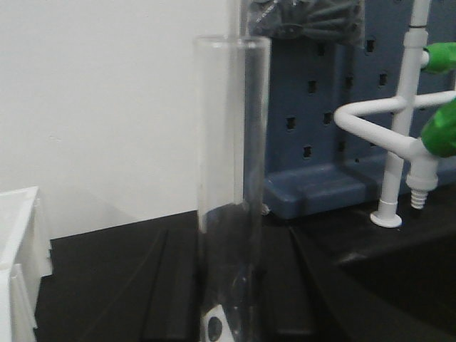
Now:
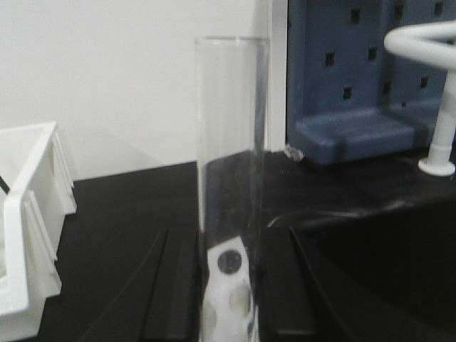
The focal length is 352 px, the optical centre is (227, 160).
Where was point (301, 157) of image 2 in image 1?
[267, 211]
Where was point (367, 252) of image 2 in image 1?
hidden
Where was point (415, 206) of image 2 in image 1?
[368, 258]
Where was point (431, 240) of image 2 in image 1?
[384, 288]
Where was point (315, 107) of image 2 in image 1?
[279, 164]
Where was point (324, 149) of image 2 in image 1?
[288, 204]
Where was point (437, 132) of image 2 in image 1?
[384, 190]
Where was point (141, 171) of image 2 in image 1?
[116, 227]
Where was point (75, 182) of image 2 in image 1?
[51, 241]
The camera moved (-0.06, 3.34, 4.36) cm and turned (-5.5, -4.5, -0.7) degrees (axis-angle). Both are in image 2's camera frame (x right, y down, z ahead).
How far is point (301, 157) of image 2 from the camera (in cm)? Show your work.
Match in image 1: (267, 211)
Lens distortion: small
Corrected for the turn = (267, 211) rotated by (5.5, 4.5, 0.7) degrees = (294, 178)
Parallax in y = 178 − 157 = 21 px
Pixels from centre = 178 − 160 = 18 px
Depth = (focal length × move down − pixels from centre × move ahead) / parallax = (352 × 3.34 − 18 × 4.36) / 21 = (1175.68 − 78.48) / 21 = 1097.2 / 21 = 52.2 cm
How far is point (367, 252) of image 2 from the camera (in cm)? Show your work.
Match in image 1: hidden, so can't triangulate
Depth ≈ 42.6 cm
